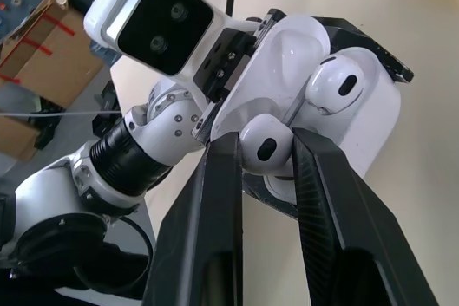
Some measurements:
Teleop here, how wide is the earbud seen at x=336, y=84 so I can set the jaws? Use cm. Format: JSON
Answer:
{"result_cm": 1.6}
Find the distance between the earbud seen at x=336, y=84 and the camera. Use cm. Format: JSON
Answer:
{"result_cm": 11.1}
